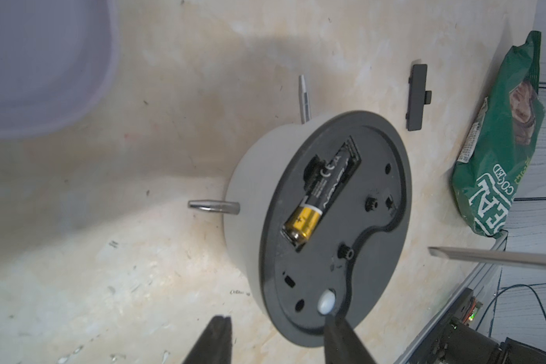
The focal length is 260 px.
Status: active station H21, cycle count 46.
How far should I advance the hand so its fingertips are level with the loose black battery cover at column 418, row 97? It's 18.5 cm.
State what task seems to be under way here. A battery seems to be being put into or taken out of a small round device.
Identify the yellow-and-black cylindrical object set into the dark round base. It is a battery.
Which way, and how far, should the hand shift sideways to be centered on the loose black battery cover at column 418, row 97? That's 13.9 cm right.
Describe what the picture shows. A round white device with a dark grey back and metal legs lies on its side with its battery compartment open, near a small dark cover, a green bag and a pale purple container on a light, speckled surface.
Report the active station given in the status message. Station H21
